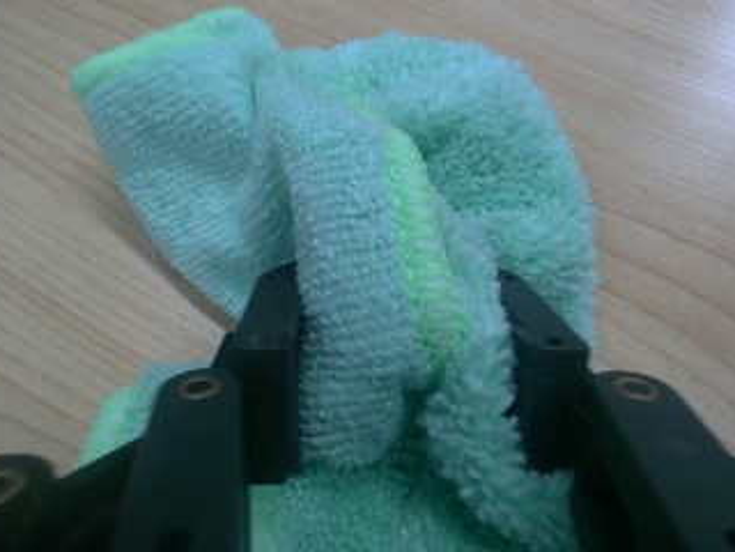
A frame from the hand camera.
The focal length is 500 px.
**Question:** What distance separates the surface at (318, 422) from the camera? Tell me briefly.
**Answer:** Around 3.1 inches.

**Question:** Which one's nearer, the green towel seen at (375, 265) or the surface at (104, 100)? Tell me briefly.
**Answer:** Closer: the green towel seen at (375, 265)

**Question:** For my depth test, please say which of the surface at (724, 507) and the surface at (347, 334) is the farther object. Tell me briefly.
**Answer:** The surface at (347, 334), I'd say.

**Question:** how far away is the surface at (159, 311) from the camera in this shot
Answer in a sentence.
**Answer:** I'd estimate 4.9 inches.

**Question:** Could you work out the distance between the green towel seen at (375, 265) and the surface at (347, 334)? Tell me briefly.
**Answer:** Around 0.5 inches.

**Question:** What's the distance between the surface at (724, 507) and the surface at (214, 125)? Answer in a sentence.
**Answer:** That's roughly 3.8 inches.

